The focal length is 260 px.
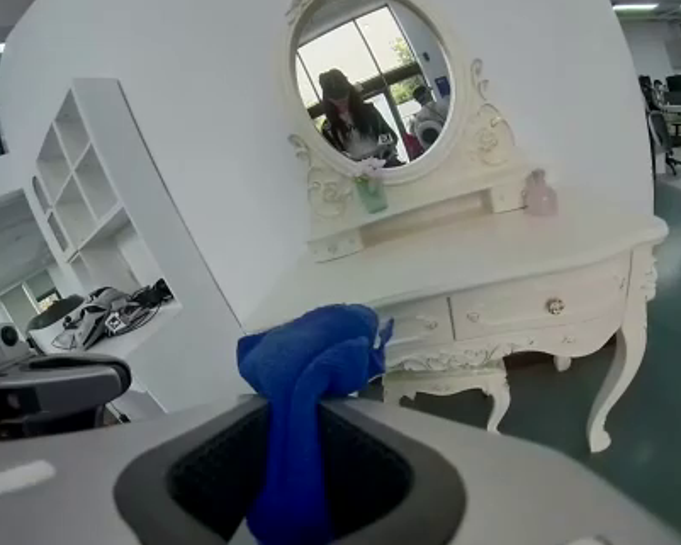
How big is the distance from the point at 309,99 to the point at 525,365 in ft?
3.037

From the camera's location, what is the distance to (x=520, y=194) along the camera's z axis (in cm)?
60.3

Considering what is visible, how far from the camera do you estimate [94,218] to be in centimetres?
83.5

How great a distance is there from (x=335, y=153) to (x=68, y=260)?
1730 millimetres

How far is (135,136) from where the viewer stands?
84.0 cm

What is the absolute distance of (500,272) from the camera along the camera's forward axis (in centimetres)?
44.1

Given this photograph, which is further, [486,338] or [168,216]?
[168,216]

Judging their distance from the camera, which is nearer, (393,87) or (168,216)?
(393,87)

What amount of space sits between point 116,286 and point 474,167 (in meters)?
1.856

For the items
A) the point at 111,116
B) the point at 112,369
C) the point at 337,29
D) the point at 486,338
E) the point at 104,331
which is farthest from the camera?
the point at 104,331

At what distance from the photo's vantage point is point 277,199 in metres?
0.920

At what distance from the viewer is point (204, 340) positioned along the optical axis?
104.1 centimetres

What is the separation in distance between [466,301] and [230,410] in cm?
48.8

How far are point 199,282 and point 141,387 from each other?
531 mm

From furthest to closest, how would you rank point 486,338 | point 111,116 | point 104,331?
1. point 104,331
2. point 111,116
3. point 486,338

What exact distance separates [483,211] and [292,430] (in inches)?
31.07

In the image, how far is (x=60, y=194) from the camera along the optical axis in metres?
0.818

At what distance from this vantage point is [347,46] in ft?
2.054

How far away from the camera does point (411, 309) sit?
51.1 centimetres

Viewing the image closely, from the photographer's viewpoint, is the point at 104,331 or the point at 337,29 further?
the point at 104,331

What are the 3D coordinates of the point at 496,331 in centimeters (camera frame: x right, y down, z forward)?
(32.5, 12.1, 49.8)

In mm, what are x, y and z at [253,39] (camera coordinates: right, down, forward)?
(-258, -787, 642)

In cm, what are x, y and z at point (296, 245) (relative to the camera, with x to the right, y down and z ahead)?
(-17.2, -10.8, 99.2)
